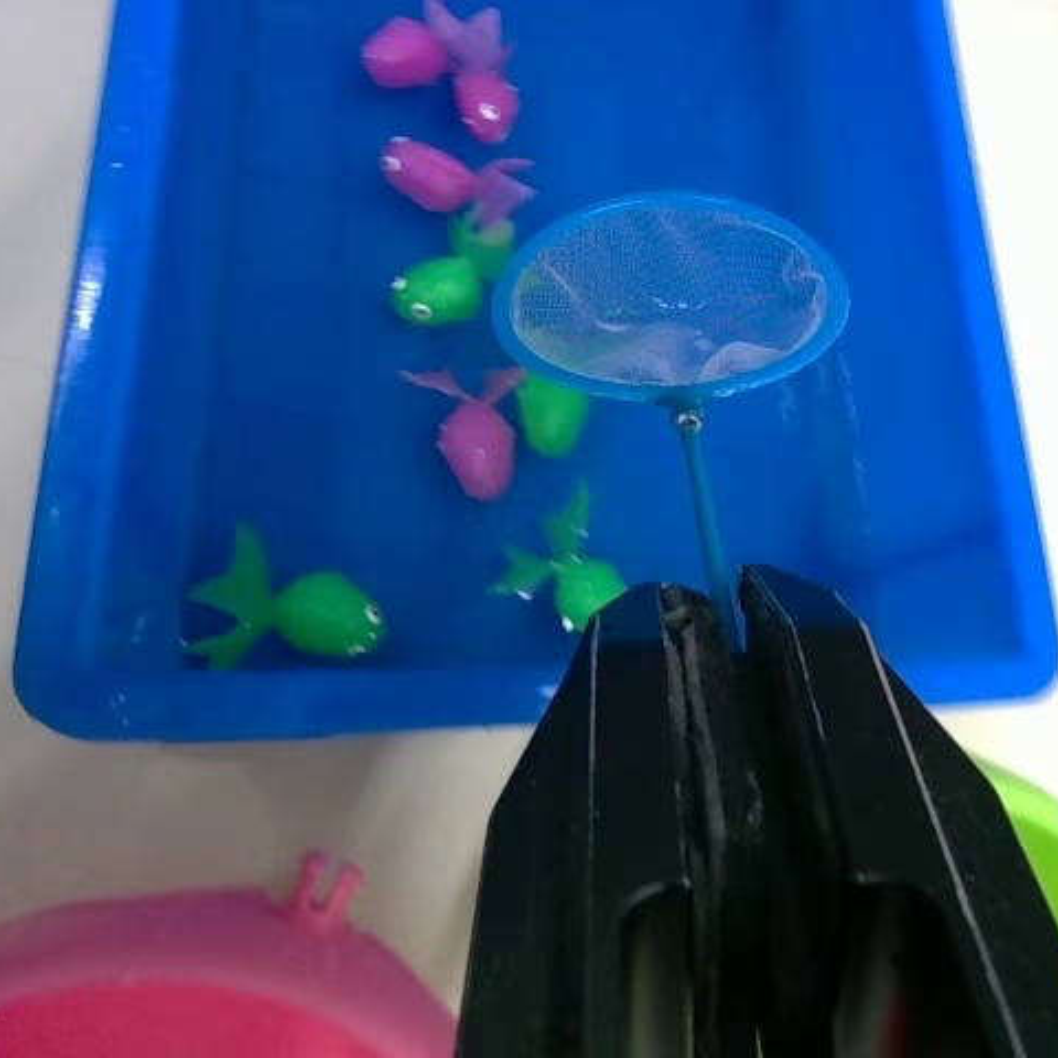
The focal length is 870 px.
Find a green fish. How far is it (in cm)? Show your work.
Pixel: (322, 616)
Edges: (204, 584), (345, 656)
Size in the image = √((345 - 204)² + (656 - 584)²) = 158 px
True size ≈ 3.6 cm
Depth = focal length · true size / size in the image = 870 · 3.6 / 158 = 19.8 cm
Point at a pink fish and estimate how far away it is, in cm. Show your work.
Pixel: (422, 170)
Edges: (382, 171), (528, 198)
Size in the image = √((528 - 382)² + (198 - 171)²) = 148 px
True size ≈ 3.8 cm
Depth = focal length · true size / size in the image = 870 · 3.8 / 148 = 22.3 cm
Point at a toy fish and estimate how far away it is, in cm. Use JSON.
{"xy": [474, 435], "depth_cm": 20.9}
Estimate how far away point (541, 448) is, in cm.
21.9
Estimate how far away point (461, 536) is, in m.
0.21
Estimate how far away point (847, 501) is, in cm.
24.2
